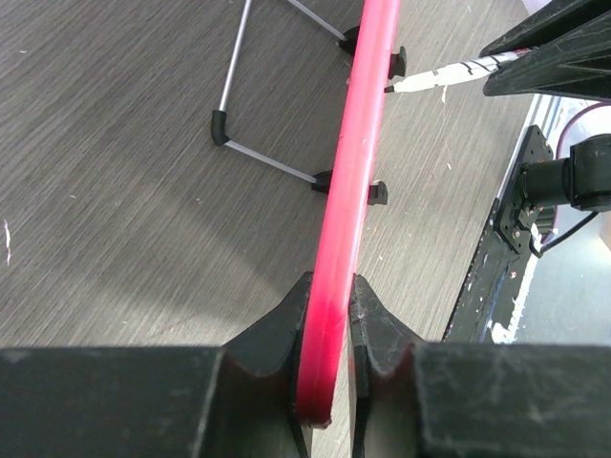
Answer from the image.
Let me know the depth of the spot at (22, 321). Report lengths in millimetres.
About 247mm.
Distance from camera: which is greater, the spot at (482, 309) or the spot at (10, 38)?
Farther: the spot at (482, 309)
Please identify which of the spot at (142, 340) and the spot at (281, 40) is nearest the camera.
The closer one is the spot at (142, 340).
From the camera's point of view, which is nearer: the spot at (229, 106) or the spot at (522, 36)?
The spot at (522, 36) is closer to the camera.
